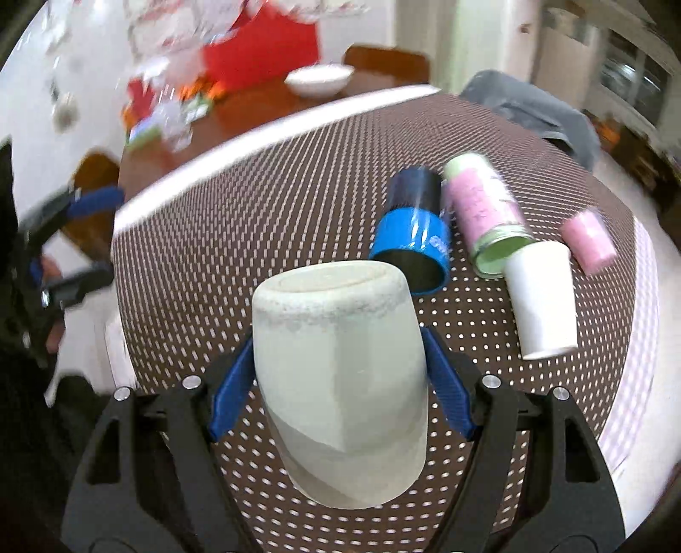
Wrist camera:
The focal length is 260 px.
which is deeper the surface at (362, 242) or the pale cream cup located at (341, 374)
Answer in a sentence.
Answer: The surface at (362, 242) sits farther back.
